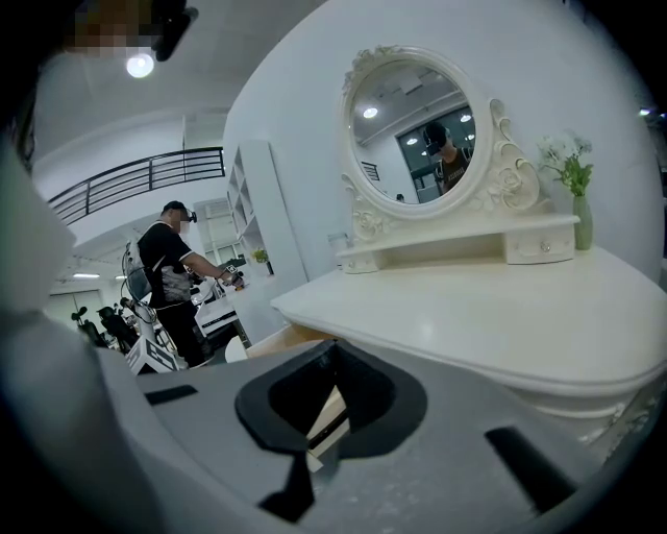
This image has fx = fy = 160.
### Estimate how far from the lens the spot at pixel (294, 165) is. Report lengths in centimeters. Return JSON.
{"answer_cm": 94.5}

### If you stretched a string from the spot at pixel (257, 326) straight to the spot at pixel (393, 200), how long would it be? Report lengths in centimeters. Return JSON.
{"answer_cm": 110.1}

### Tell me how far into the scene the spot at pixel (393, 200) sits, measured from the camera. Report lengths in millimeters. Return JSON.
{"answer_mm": 530}

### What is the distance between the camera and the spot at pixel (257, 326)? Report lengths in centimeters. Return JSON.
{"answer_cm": 97.7}

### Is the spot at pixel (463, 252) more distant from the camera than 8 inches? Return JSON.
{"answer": true}

